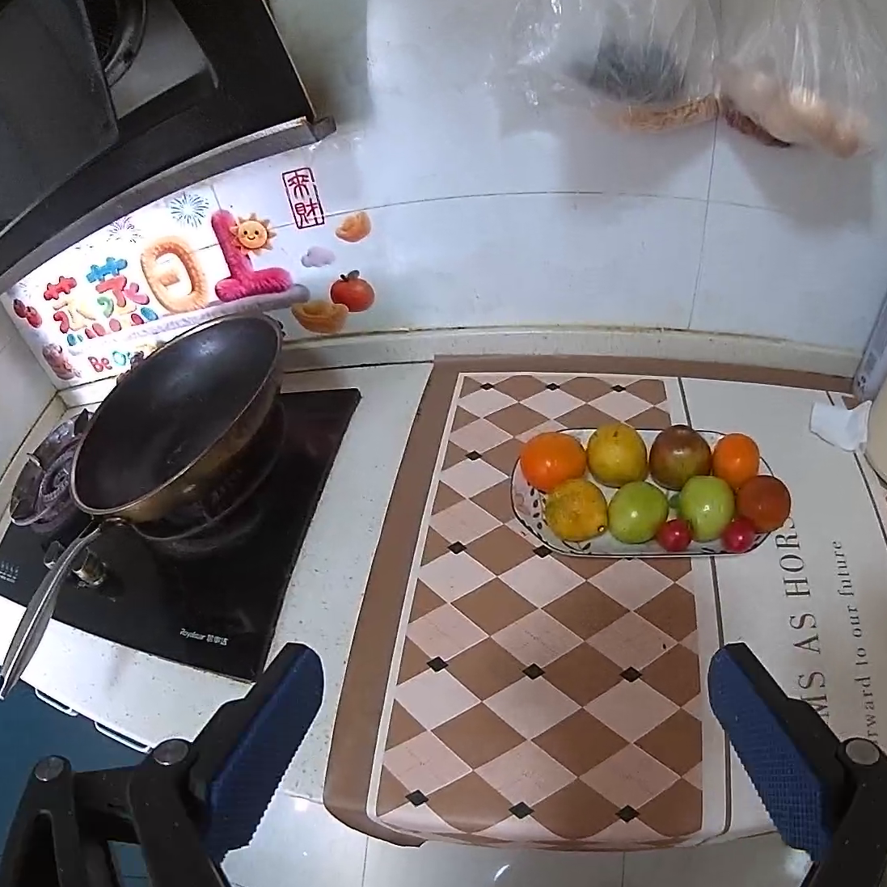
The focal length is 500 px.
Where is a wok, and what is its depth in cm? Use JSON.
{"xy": [179, 430], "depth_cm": 52.9}
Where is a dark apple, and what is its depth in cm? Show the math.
Location: (679, 454)
Edge pixels: (665, 430), (689, 478)
Apparent size = sqrt((689 - 665)^2 + (478 - 430)^2) = 54 px
True size ≈ 5.2 cm
Depth = focal length * true size / apparent size = 500 * 5.2 / 54 = 48.1 cm
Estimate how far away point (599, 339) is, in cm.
60.8
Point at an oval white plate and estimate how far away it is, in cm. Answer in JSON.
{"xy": [704, 551], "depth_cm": 43.9}
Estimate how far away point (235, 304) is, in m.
0.59
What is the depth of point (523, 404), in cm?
58.7
